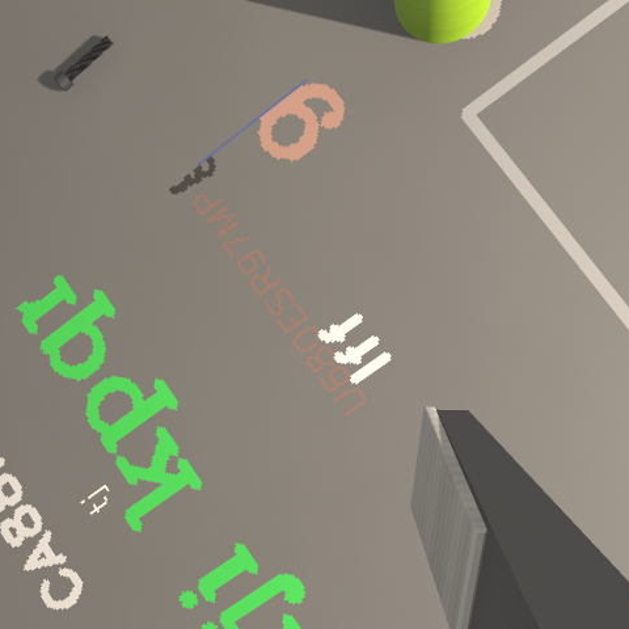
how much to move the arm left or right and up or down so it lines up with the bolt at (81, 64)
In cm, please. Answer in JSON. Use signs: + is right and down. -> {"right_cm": -3.4, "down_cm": -1.7}
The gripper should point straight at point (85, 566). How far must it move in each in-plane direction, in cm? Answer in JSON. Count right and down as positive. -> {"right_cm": -3.2, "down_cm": 13.4}
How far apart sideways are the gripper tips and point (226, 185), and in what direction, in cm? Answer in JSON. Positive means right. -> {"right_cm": 1.4}
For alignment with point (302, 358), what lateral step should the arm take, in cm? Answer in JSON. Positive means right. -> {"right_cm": 3.8}
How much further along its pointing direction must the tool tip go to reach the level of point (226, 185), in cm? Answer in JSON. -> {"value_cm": 17.9}
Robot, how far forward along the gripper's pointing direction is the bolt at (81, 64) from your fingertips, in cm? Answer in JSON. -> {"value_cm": 20.3}
